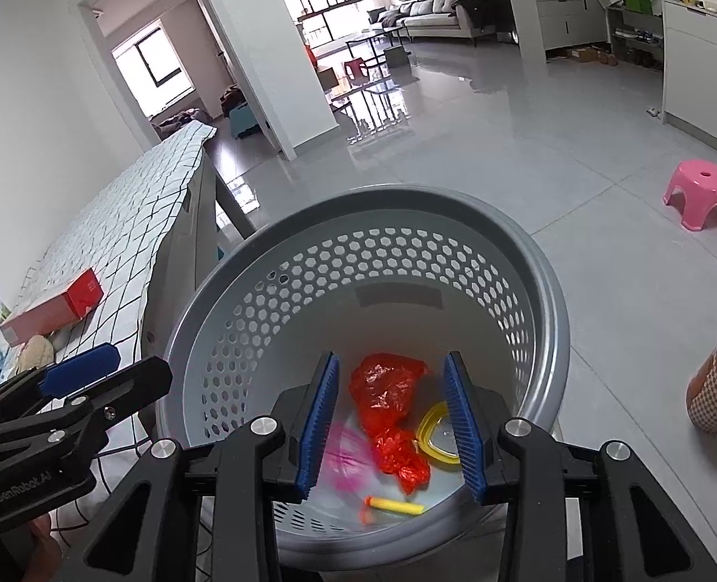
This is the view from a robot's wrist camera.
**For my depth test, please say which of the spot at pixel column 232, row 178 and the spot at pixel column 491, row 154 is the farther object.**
spot at pixel column 232, row 178

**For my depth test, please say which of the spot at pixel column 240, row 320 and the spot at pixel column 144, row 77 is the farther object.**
spot at pixel column 144, row 77

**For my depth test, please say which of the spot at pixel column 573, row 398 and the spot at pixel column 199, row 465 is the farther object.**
spot at pixel column 573, row 398

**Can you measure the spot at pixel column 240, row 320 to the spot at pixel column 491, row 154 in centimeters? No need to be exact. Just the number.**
161

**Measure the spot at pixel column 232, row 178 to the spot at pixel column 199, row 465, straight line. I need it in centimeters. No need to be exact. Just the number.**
281

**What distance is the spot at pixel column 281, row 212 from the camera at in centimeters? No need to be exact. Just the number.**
182

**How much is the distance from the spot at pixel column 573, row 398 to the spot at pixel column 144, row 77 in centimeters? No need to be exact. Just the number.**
680

